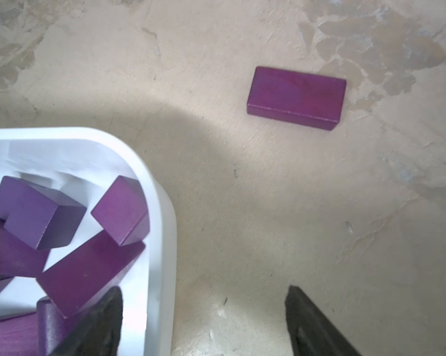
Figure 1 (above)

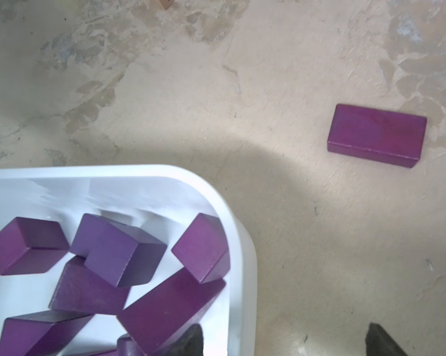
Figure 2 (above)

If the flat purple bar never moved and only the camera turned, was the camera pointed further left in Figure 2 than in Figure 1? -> Yes.
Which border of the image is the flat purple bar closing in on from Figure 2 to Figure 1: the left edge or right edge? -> Left edge.
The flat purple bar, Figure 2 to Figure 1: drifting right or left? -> Left.
